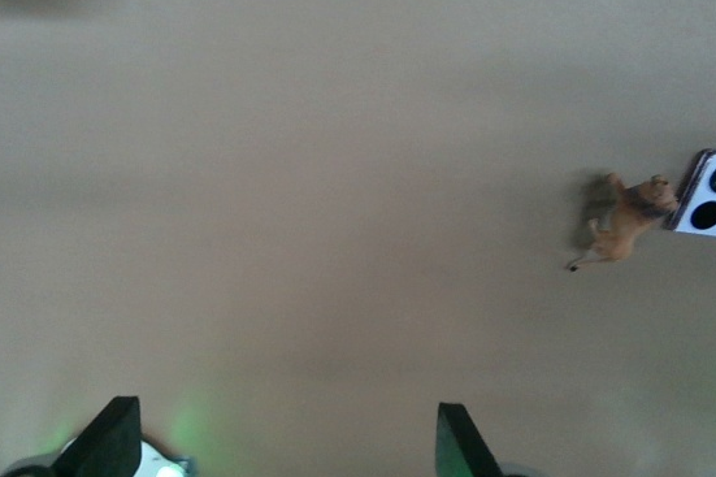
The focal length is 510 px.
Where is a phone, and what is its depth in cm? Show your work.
Position in the image: (710, 195)
Endpoints: (698, 234), (708, 149)
Span in pixels = √((708 - 698)² + (234 - 149)²) = 86 px
Actual span ≈ 8.5 cm
Distance = focal length × actual span / span in pixels = 510 × 8.5 / 86 = 50.4 cm
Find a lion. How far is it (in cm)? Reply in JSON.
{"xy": [623, 219], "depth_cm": 46.7}
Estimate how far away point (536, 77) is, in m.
0.461
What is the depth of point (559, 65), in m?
0.456
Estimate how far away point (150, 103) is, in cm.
47.8
